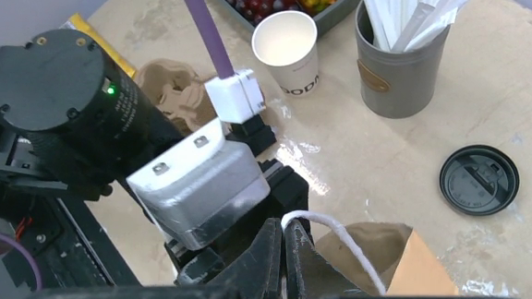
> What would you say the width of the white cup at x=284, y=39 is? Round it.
roughly 8 cm
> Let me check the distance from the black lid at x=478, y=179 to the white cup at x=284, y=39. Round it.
roughly 32 cm
